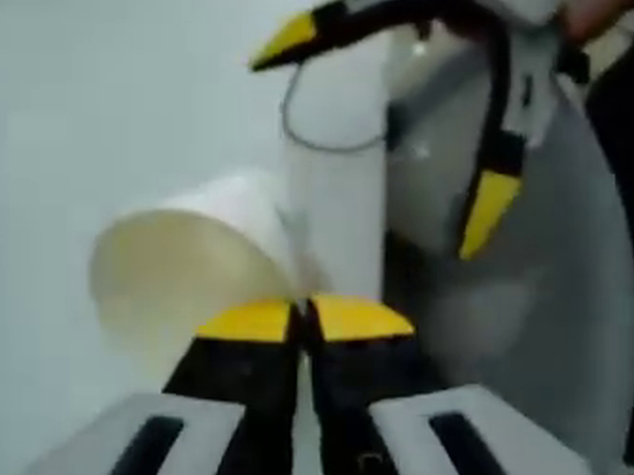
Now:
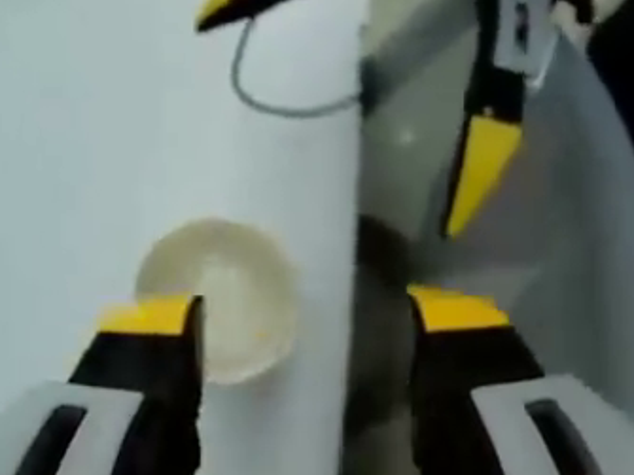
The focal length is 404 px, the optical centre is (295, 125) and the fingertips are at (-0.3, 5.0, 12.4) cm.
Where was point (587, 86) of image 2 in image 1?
[582, 135]
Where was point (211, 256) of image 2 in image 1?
[255, 267]
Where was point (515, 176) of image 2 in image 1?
[516, 214]
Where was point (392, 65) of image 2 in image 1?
[414, 105]
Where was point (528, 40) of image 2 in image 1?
[532, 106]
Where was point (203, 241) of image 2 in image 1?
[247, 253]
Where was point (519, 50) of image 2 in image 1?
[524, 114]
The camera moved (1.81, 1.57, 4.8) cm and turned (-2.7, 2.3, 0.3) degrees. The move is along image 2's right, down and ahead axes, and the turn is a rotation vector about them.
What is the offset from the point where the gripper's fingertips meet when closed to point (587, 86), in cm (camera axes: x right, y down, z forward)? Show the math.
Same point in image 1: (582, 135)
Lens distortion: too large to triangulate
Estimated depth ≈ 20.0 cm
Right of the camera ≈ 17.9 cm
Down from the camera ≈ -2.4 cm
Offset = (right, down, depth) − fingertips = (17.9, -2.4, 20.0) − (-0.3, 5.0, 12.4) = (18.2, -7.4, 7.6) cm
Between the fingers? no
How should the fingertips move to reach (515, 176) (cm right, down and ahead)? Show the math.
Same point in image 1: (516, 214)
Lens distortion: too large to triangulate
Estimated depth ≈ 23.7 cm
Right of the camera ≈ 14.5 cm
Down from the camera ≈ 3.4 cm
Offset = (right, down, depth) − fingertips = (14.5, 3.4, 23.7) − (-0.3, 5.0, 12.4) = (14.8, -1.6, 11.3) cm
Between the fingers? no
